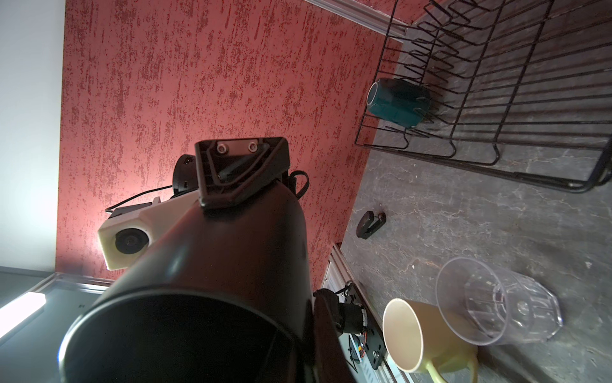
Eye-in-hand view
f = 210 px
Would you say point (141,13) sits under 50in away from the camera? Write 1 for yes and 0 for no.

1

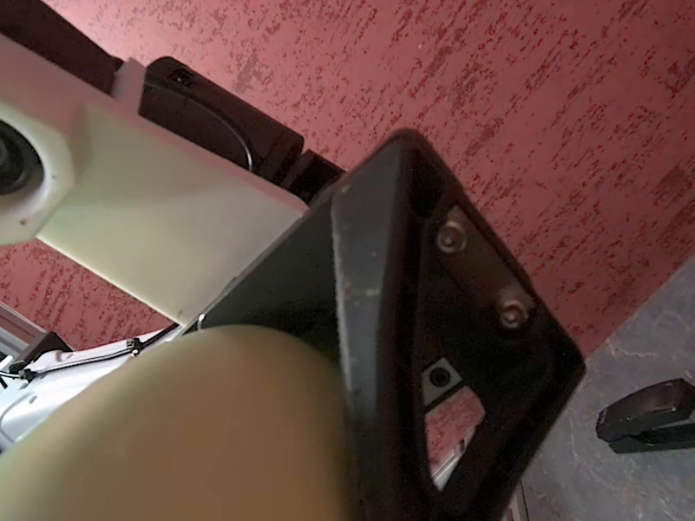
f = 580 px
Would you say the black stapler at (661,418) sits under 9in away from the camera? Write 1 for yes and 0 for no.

0

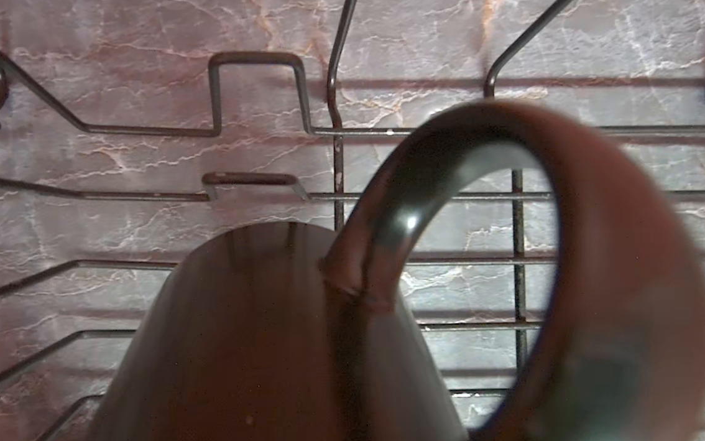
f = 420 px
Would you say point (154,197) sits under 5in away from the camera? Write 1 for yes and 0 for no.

0

